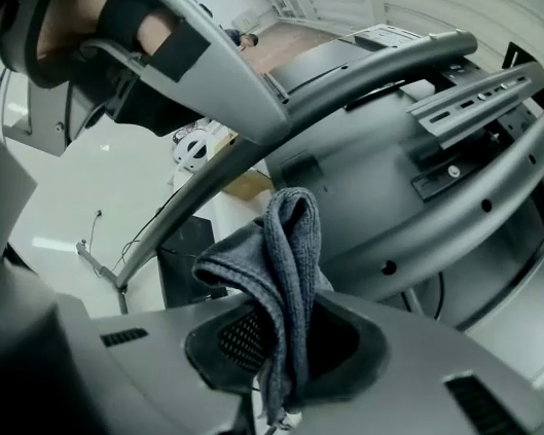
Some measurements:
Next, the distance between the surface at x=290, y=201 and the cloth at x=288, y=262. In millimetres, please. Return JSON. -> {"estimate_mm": 33}
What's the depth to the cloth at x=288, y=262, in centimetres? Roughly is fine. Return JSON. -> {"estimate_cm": 8}
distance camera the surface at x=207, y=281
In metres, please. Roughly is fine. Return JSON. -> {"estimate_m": 0.10}
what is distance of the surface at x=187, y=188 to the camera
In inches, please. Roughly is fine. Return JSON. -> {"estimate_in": 10}
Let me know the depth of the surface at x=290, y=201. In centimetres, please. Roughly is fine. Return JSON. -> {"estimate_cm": 9}
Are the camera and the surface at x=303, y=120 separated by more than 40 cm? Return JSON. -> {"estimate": false}
